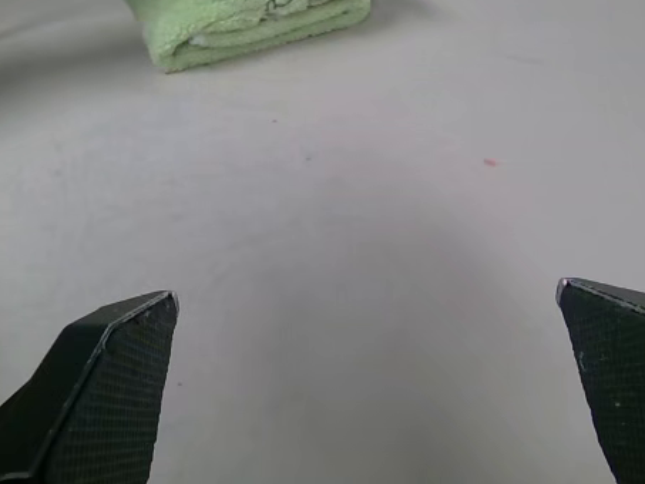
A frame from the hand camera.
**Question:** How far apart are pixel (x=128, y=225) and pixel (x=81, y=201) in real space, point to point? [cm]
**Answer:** It comes to 3.5 centimeters.

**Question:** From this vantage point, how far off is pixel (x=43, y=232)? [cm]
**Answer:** It's 26.7 centimeters away.

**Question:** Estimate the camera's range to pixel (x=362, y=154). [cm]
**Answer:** The camera is 30.8 centimeters from pixel (x=362, y=154).

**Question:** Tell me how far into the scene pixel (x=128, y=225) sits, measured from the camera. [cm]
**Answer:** About 26.8 centimeters from the camera.

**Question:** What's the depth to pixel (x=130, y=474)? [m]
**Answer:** About 0.076 meters.

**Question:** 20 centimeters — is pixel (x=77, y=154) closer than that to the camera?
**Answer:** No

